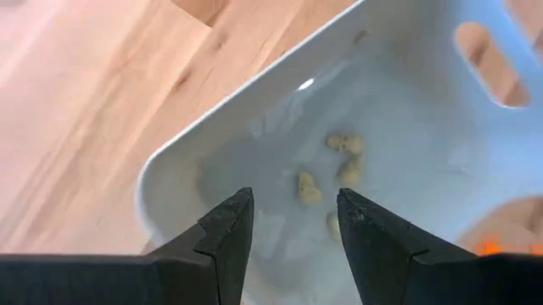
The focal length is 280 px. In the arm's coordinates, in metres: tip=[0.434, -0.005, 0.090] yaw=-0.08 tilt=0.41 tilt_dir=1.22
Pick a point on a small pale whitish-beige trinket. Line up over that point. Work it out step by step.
Small pale whitish-beige trinket: pixel (310, 194)
Where the gripper would land: (273, 186)
Offset right in the picture ≈ 0.027 m
Offset up in the picture ≈ -0.006 m
Picture right, in the arm's axes = (cos(yaw), sin(yaw)) = (cos(-0.08), sin(-0.08)) = (0.997, -0.080)
Picture up, in the arm's axes = (-sin(yaw), cos(yaw)) = (0.080, 0.997)
Move = offset right × picture right + offset up × picture up = 0.027 × (0.997, -0.080) + (-0.006) × (0.080, 0.997) = (0.026, -0.008) m
New position = tip + move = (0.434, -0.005) + (0.026, -0.008) = (0.460, -0.013) m
Distance to move = √(0.026² + (-0.008)²) = 0.027 m
Lined up before the move (within 0.02 m)? 0.027 ≥ 0.02, so no
